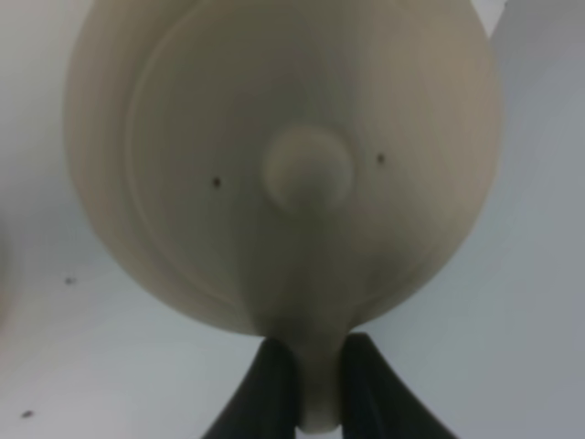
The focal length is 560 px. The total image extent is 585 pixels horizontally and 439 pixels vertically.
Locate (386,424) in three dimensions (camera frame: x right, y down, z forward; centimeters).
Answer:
(1.3, 3.0, 8.2)

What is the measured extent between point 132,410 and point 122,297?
0.293 feet

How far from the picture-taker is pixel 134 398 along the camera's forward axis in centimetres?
29.5

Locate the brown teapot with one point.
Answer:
(284, 156)

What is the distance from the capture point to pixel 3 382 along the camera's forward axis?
233mm

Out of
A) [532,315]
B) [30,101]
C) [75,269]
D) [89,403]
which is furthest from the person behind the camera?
[532,315]

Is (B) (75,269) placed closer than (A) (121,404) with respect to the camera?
Yes

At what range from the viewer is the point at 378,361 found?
3.93 inches

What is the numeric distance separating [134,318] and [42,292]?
0.166ft

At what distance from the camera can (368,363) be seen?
0.332 feet

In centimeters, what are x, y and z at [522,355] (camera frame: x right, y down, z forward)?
(14.7, 8.7, 36.4)

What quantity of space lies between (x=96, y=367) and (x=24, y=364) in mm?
36

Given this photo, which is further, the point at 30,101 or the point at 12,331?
the point at 12,331

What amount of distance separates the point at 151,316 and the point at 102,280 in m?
0.040

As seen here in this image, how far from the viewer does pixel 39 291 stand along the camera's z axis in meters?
0.215

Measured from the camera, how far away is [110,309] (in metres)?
0.245

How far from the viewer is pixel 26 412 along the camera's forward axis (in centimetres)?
25.3

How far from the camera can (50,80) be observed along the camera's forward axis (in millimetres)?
169
